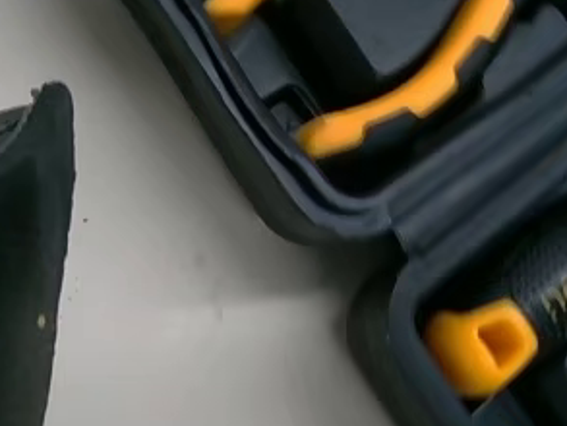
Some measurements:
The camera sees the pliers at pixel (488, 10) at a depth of 16cm.
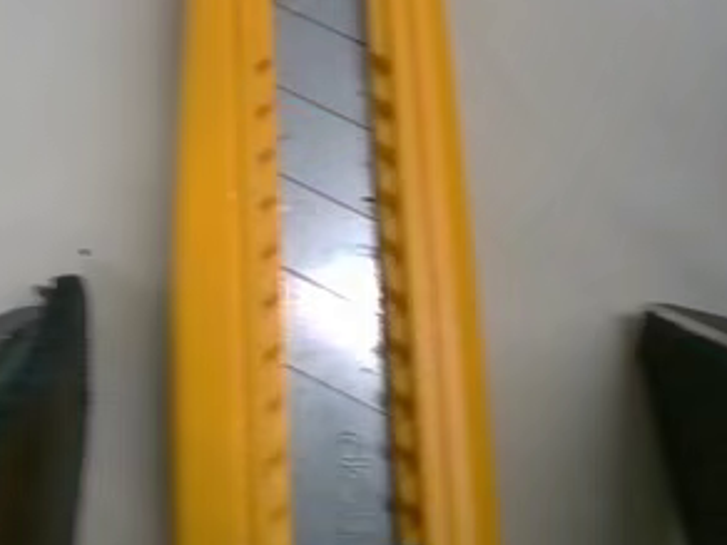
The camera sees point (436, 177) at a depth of 9cm.
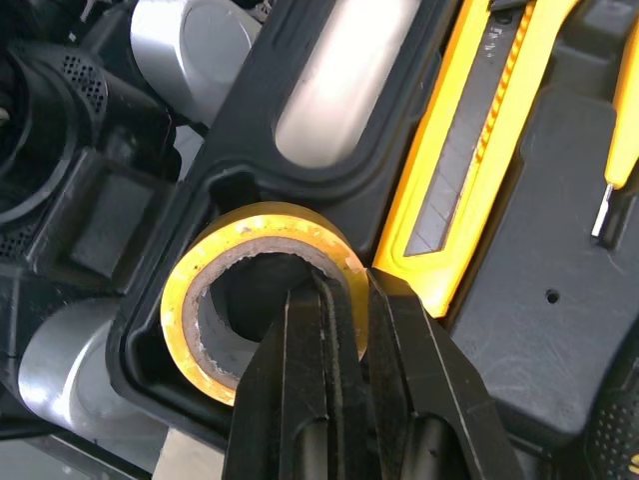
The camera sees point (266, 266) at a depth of 10cm.
